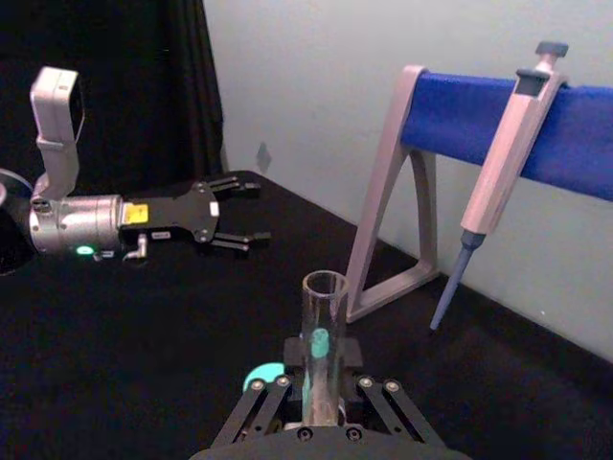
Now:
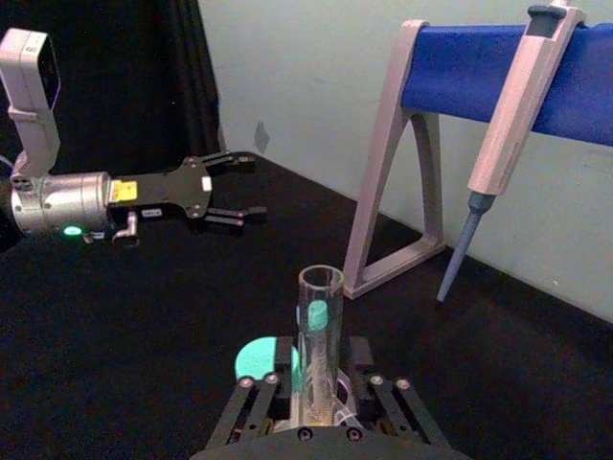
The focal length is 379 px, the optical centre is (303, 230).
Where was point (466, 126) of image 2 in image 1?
[461, 164]
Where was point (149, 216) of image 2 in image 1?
[159, 238]
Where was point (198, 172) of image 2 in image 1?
[206, 197]
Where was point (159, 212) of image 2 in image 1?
[168, 234]
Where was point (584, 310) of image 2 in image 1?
[569, 339]
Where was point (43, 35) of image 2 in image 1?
[73, 74]
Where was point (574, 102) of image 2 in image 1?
[557, 153]
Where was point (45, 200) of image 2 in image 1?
[61, 221]
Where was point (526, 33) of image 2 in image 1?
[515, 91]
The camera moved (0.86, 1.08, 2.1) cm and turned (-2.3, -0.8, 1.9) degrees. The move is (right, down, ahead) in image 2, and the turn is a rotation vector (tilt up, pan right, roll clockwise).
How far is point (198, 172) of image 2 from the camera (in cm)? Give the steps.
Match in image 1: (206, 197)
Lens distortion: small
With the camera's turn undone = (206, 197) rotated by (2.3, 0.8, -1.9) degrees = (210, 185)
Parallax in y = 185 - 172 = 13 px
Pixels from centre = 185 - 230 = -45 px
Depth = (focal length × move down - pixels from centre × move ahead) / parallax = (379 × 1.08 - (-45) × 2.1) / 13 = (409.32 - (-94.5)) / 13 = 503.82 / 13 = 38.8 cm
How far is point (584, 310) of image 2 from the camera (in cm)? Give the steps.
Match in image 1: (569, 339)
Lens distortion: small
With the camera's turn undone = (569, 339) rotated by (2.3, 0.8, -1.9) degrees = (577, 315)
Parallax in x = 577 - 584 = -7 px, too small to triangulate
Depth by eye ≈ 39.3 cm
